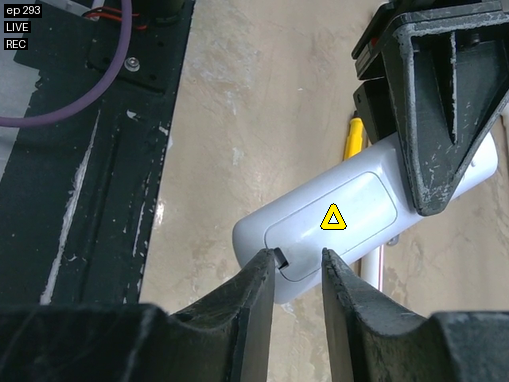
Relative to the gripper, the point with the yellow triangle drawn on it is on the right.
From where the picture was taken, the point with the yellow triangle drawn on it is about 15.3cm away.
